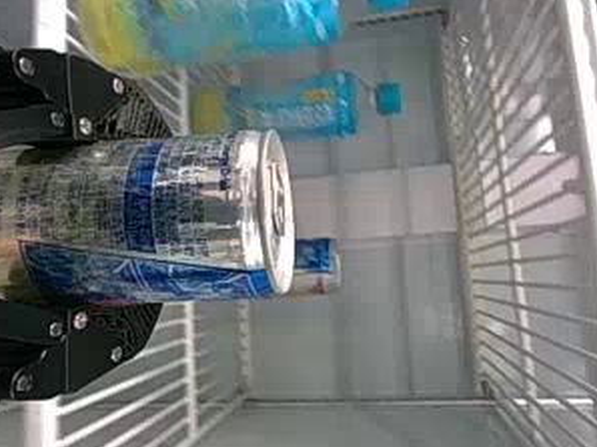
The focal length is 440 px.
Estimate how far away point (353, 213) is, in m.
0.55
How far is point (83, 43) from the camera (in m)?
0.28
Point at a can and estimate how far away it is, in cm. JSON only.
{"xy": [135, 221], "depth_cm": 12.6}
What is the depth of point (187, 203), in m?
0.12
